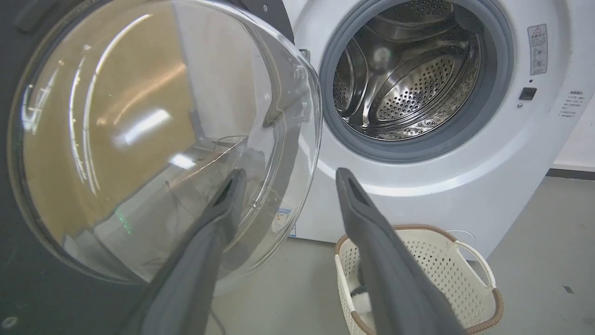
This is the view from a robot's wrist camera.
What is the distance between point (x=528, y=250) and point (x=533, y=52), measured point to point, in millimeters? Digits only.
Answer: 620
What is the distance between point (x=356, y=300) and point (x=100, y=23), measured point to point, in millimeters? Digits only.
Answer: 611
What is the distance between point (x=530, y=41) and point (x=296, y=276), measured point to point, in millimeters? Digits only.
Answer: 693
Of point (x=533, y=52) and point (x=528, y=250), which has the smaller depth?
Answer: point (x=533, y=52)
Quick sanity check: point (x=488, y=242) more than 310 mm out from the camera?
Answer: yes
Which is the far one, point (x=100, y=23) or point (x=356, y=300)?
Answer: point (x=356, y=300)
